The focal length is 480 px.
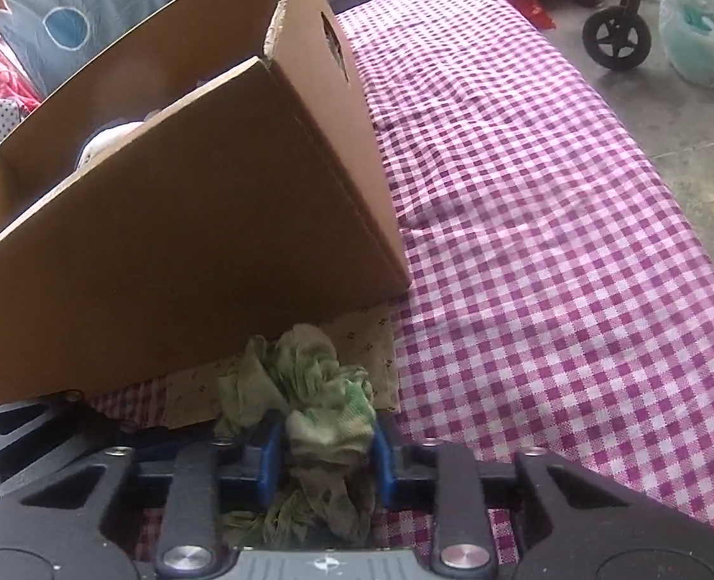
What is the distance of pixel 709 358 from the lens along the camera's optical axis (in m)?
0.126

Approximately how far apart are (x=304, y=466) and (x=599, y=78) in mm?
1063

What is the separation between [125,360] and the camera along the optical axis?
0.687 feet

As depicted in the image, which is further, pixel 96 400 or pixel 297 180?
pixel 96 400

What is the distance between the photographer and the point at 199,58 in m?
0.342

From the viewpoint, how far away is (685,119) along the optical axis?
2.355 feet

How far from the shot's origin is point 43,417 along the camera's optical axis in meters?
0.138

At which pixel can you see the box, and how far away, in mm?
[178,255], 161 mm

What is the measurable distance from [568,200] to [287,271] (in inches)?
4.77

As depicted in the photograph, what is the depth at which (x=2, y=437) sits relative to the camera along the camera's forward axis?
0.406ft

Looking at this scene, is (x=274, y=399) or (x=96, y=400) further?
(x=96, y=400)

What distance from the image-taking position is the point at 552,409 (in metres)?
0.145

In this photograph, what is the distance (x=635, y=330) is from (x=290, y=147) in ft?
0.424

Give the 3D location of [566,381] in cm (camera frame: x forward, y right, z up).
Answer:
(14.8, 7.1, -3.0)

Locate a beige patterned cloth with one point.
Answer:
(363, 344)

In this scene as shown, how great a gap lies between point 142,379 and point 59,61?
1.918 metres

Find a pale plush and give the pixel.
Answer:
(108,141)

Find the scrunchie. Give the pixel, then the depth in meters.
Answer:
(325, 414), 0.135 meters

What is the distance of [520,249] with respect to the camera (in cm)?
18.6

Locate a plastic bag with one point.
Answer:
(713,32)

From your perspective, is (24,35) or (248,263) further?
(24,35)

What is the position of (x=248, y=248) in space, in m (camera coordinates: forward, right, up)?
(0.163, -0.037, 0.015)
